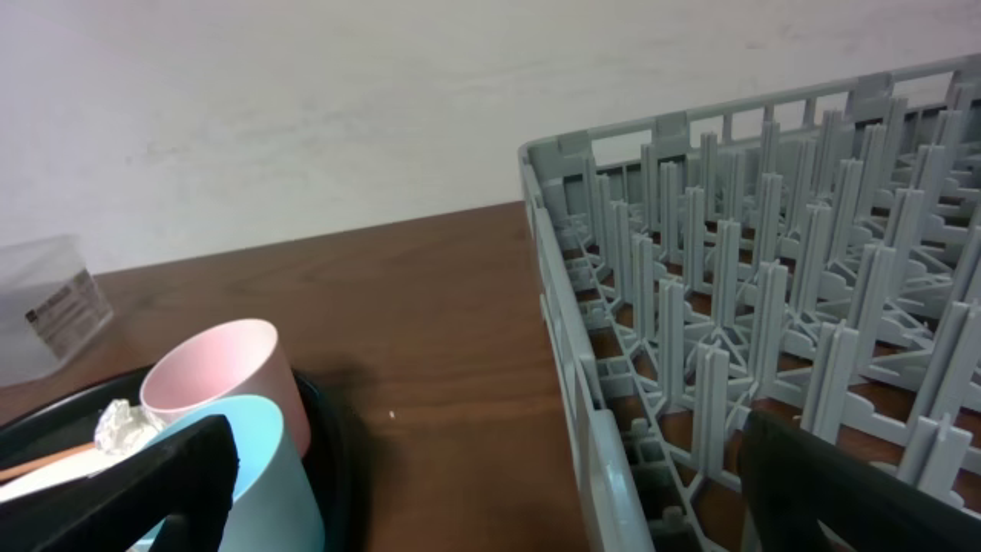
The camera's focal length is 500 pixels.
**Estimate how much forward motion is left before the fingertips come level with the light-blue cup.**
7.5 cm

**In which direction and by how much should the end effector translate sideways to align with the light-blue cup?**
9.1 cm left

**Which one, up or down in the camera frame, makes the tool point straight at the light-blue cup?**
Down

